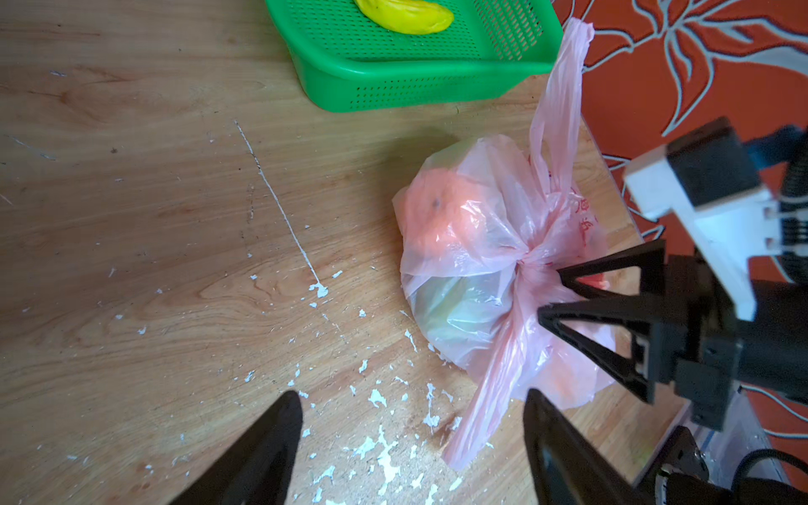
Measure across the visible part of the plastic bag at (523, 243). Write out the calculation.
Real span ≈ 18.6 cm
Edges: (403, 250), (604, 239)
Span in the image = sqrt((604 - 403)^2 + (250 - 239)^2) = 201 px
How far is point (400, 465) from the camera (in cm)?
25.5
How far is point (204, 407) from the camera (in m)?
0.212
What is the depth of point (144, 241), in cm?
22.3
